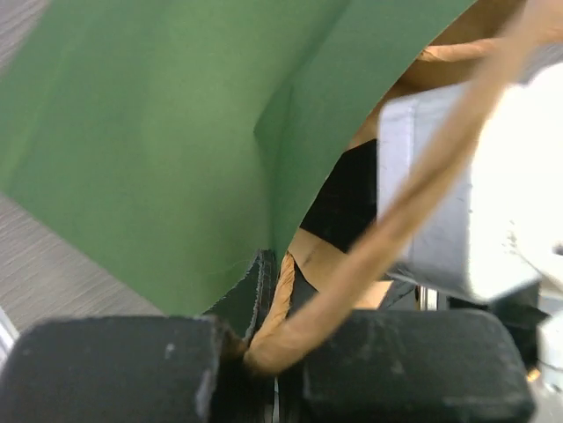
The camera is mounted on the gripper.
How far back from the lens is the point at 32,318, in centimetres? A rough figure will do. Say it as you would aloud.
=> Forty centimetres
please estimate depth for the point at 17,270
(in centimetres) A rough figure will do. Say it as you would aloud.
=> Forty centimetres
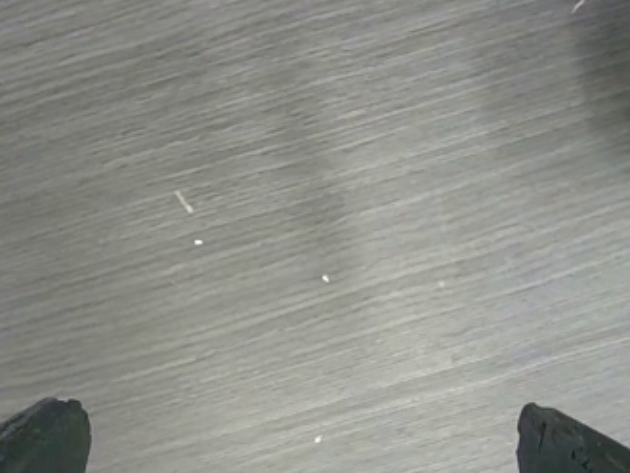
How far back from the lens is the point at 157,252, in centimetres? A rough figure will do. Say it as you would aloud.
=> Thirty-two centimetres
please estimate depth for the point at 583,321
(in centimetres) A rough figure will do. Say it as you would aloud.
=> Thirty-three centimetres
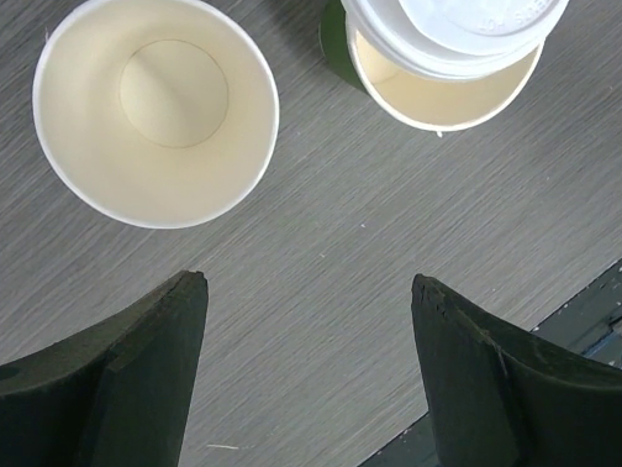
How far back from the lens is the point at 465,199, in centimetres? A rough figure will do. Say it as you would aloud.
=> Thirty-five centimetres
please estimate depth for the point at 21,167
(in centimetres) A rough figure will do. Say it as you would aloud.
=> Twenty-eight centimetres
